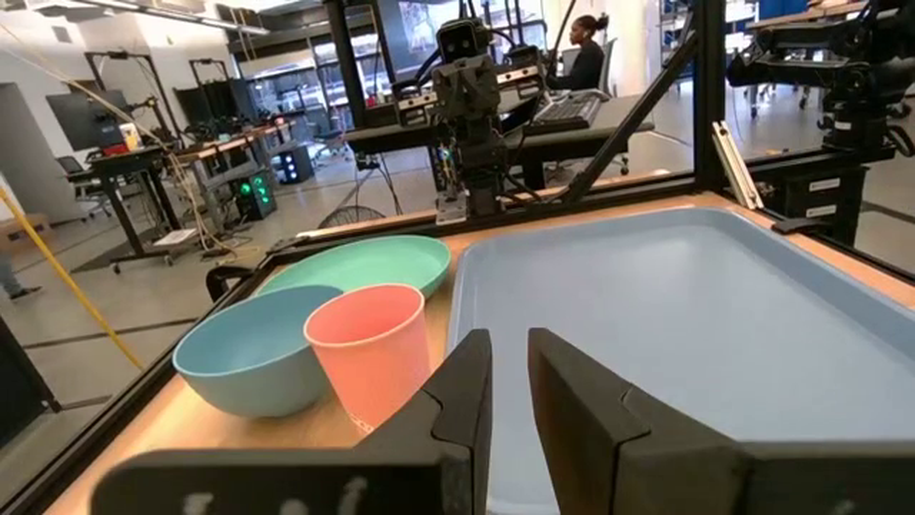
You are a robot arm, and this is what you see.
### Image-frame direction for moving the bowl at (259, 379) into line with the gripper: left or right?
right

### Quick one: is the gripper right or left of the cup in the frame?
right

